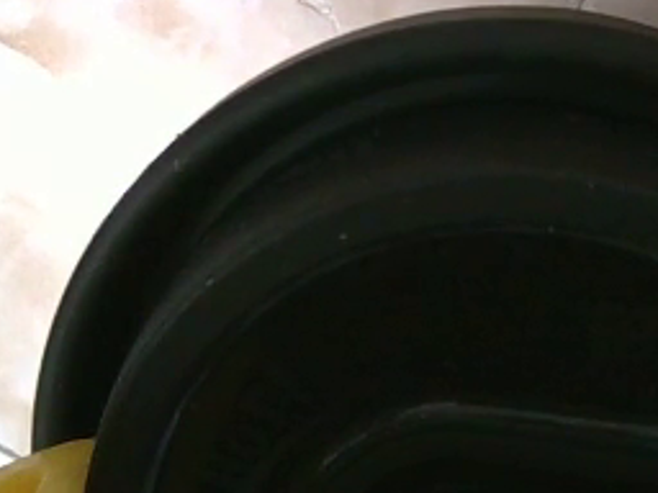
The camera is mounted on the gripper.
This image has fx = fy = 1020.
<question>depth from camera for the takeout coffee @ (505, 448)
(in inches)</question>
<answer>Roughly 3.1 inches.</answer>
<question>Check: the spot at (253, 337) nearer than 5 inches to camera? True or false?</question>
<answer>True.</answer>
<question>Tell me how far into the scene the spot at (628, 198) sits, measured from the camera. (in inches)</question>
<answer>About 2.8 inches.</answer>
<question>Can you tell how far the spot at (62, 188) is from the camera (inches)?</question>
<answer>Its depth is about 9.0 inches.</answer>
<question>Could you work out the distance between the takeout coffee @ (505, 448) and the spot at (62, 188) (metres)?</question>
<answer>That's roughly 0.166 metres.</answer>
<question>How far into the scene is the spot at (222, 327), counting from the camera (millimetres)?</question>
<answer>Estimated at 79 millimetres.</answer>
